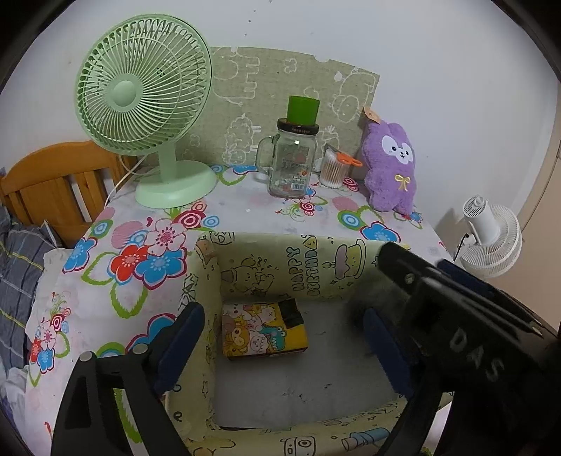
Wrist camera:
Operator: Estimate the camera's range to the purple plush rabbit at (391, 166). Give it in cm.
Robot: 38.7 cm.
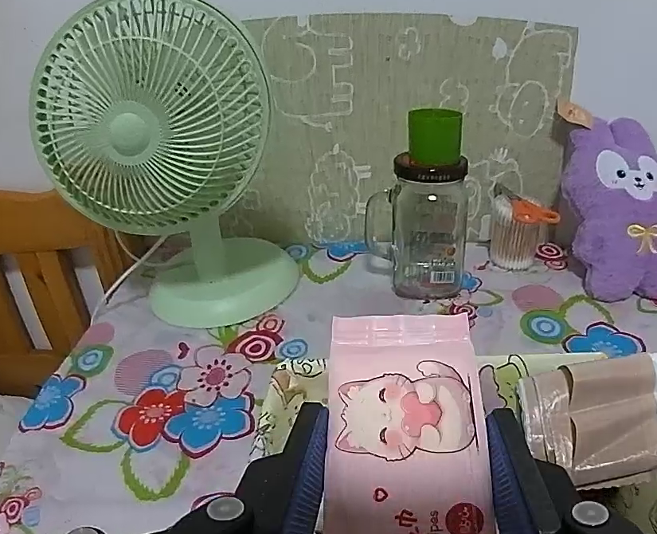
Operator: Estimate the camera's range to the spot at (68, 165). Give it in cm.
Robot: 37.7 cm.
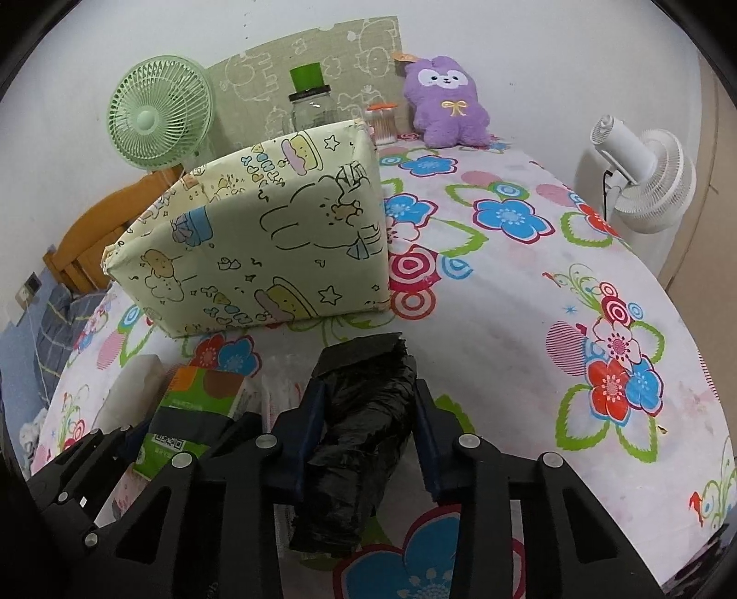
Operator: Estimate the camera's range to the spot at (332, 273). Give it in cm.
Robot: 15.7 cm.
